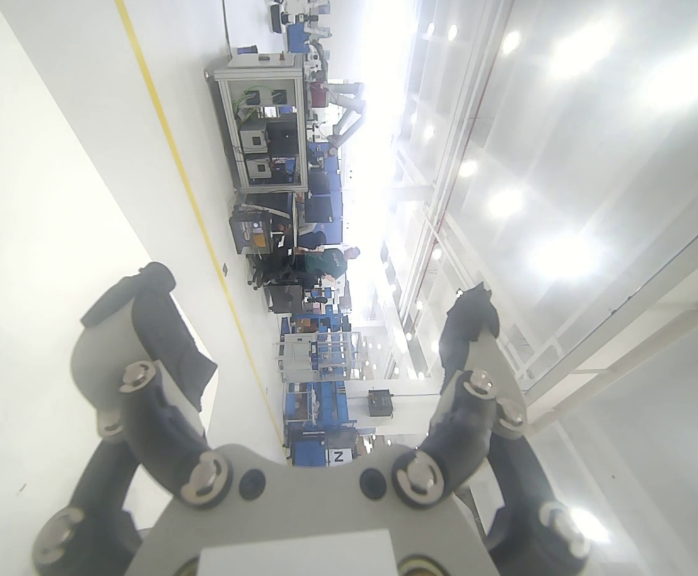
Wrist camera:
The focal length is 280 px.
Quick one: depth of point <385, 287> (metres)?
About 6.952 m.
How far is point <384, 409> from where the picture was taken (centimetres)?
Somewhere near 655.5 cm.
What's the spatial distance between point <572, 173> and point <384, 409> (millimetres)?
Looks like 5426 mm.
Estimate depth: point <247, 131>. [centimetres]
290.9 cm.
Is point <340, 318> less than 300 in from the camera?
Yes
